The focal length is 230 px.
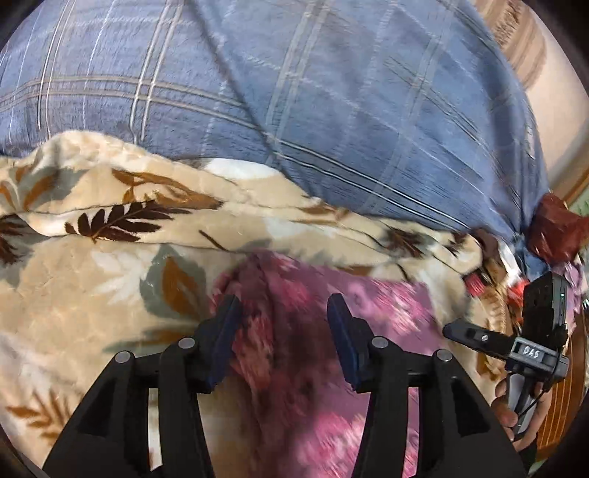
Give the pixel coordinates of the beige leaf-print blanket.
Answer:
(74,287)

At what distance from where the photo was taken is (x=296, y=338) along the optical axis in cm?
12.4

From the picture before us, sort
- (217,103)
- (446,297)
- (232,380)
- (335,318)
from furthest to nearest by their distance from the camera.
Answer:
(446,297), (217,103), (232,380), (335,318)

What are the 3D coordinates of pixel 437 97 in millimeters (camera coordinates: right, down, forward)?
(205, -191, 205)

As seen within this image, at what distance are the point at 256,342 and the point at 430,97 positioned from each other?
332 mm

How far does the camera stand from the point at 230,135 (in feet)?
0.68

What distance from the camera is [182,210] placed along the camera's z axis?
176mm

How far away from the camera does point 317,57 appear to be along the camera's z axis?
0.17 m

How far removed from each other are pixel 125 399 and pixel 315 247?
20.1 cm

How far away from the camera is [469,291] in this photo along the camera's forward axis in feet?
1.10

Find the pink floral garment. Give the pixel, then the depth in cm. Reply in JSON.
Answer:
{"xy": [313, 324], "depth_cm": 13.2}

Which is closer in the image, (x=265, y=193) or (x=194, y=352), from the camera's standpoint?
(x=194, y=352)

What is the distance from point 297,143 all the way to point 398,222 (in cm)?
17.8

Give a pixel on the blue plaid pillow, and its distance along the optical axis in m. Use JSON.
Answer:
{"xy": [295, 92], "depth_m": 0.191}

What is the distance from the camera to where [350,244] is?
24.4 centimetres

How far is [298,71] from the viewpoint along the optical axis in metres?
0.18

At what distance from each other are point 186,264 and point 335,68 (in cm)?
23.4

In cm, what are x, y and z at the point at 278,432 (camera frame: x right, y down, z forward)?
(-0.3, 10.5, 9.1)

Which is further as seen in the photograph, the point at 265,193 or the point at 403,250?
the point at 403,250

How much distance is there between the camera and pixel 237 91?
0.593 ft
